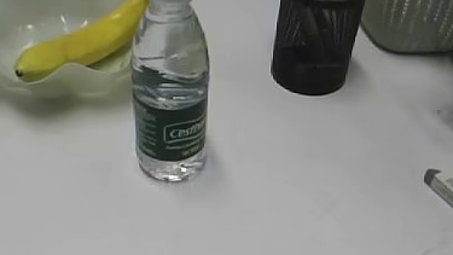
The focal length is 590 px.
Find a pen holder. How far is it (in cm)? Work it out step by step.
Pixel: (318, 38)
Edge pixels: (278, 17), (354, 36)
Span in pixels = √((354 - 278)² + (36 - 17)²) = 78 px
True span ≈ 7.3 cm
Depth = focal length · true span / span in pixels = 590 · 7.3 / 78 = 55.2 cm
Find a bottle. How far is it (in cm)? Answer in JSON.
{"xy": [170, 81], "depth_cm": 42.6}
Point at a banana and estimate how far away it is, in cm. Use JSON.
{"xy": [81, 44], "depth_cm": 56.1}
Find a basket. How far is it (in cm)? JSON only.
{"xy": [400, 3], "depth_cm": 60.0}
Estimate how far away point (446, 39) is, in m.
0.627
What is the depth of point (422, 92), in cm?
60.6
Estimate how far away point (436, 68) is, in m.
0.636
